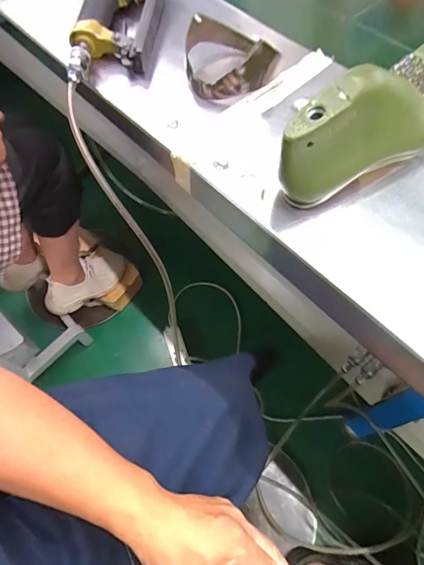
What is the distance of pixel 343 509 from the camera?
0.90 metres

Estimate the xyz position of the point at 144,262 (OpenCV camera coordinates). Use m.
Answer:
(-0.247, -0.072, 1.371)

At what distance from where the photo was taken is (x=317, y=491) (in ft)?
3.08

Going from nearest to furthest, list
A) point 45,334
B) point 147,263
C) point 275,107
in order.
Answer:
1. point 275,107
2. point 45,334
3. point 147,263

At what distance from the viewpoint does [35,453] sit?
12.09 inches

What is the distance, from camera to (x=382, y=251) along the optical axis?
0.35 metres

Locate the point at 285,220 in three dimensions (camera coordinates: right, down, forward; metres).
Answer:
(0.076, -0.064, 0.384)

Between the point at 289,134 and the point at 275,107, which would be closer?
the point at 289,134

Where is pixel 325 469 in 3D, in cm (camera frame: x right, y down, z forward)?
(28.7, 47.2, 94.6)

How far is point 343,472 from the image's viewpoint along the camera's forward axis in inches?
36.37

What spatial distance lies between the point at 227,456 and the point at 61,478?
0.723 feet

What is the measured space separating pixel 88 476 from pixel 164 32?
20.67 inches

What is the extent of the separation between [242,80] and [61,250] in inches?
24.15

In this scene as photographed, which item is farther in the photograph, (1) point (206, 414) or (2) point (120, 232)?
(2) point (120, 232)

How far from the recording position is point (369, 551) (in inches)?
28.81

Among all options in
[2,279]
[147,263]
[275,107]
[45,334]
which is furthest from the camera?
[147,263]

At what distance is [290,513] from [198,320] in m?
0.68

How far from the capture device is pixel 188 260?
4.062 feet

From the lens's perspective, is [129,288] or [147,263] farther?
[147,263]

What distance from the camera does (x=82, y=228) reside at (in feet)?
3.76

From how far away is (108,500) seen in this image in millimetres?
323

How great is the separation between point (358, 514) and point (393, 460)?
15.4 cm

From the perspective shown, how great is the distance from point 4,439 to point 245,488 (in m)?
0.31
